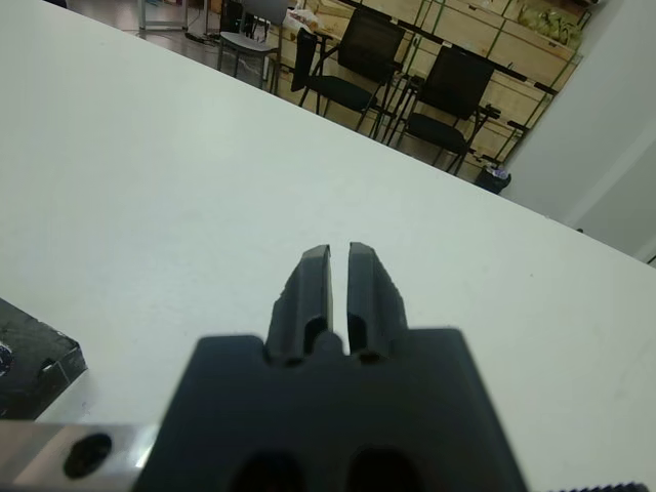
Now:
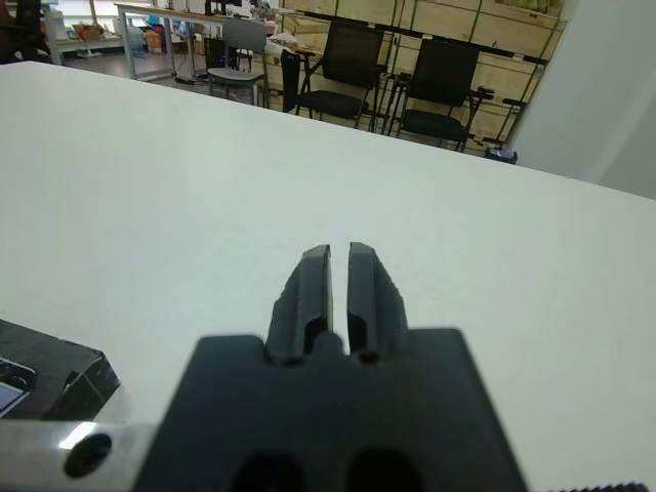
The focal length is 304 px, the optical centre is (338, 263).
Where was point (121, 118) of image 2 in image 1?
[115, 71]
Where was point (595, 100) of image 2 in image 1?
[593, 139]
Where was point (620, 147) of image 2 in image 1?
[608, 188]
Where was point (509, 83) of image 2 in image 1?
[517, 106]
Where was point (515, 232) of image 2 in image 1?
[480, 257]
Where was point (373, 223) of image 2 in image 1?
[347, 227]
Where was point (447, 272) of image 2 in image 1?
[406, 286]
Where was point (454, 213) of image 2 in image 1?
[428, 229]
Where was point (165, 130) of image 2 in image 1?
[158, 92]
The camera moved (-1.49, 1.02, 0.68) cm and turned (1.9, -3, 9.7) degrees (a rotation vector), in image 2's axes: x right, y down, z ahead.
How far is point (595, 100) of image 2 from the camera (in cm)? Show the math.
Match in image 1: (593, 139)
Lens distortion: small
Without the rotation = (593, 139) rotated by (-1.9, 3, -9.7) degrees = (592, 102)
Shift in x = 592 - 595 = -3 px, too small to triangulate
Depth by eye ~ 179.8 cm
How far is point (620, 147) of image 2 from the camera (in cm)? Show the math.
Match in image 1: (608, 188)
Lens distortion: small
Without the rotation = (608, 188) rotated by (-1.9, 3, -9.7) degrees = (618, 148)
Shift in x = 618 - 620 = -2 px, too small to triangulate
Depth by eye ~ 183.5 cm
